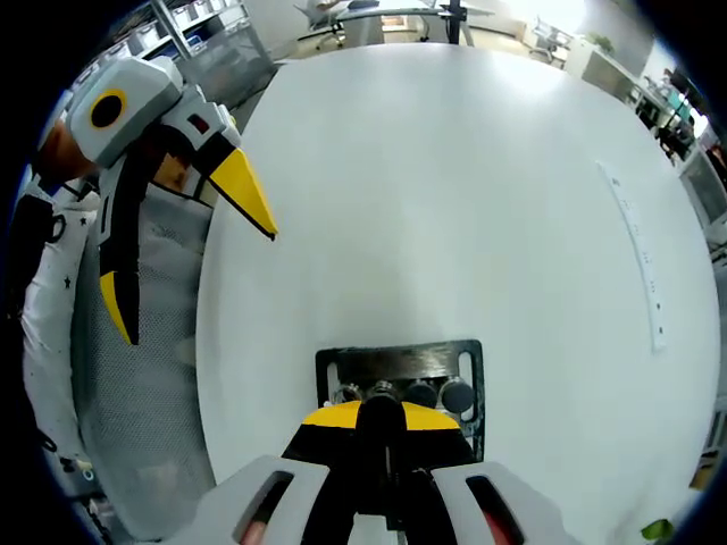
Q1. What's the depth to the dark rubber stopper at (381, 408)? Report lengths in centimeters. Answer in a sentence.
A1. Looking through the camera, the dark rubber stopper at (381, 408) is about 10.2 cm away.

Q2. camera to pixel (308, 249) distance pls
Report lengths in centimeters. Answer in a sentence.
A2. Along the camera's viewing axis, pixel (308, 249) is 22.7 cm out.

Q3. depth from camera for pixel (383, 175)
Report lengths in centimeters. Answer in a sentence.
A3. Pixel (383, 175) has a depth from the camera of 24.0 cm.

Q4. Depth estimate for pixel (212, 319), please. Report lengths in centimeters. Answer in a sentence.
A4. Pixel (212, 319) appears at a camera distance of 22.1 cm.

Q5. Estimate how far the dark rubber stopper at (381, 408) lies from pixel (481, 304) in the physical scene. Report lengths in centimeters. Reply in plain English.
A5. Straight-line distance, pixel (481, 304) to the dark rubber stopper at (381, 408): 13.5 cm.

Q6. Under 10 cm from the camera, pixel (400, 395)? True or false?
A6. false

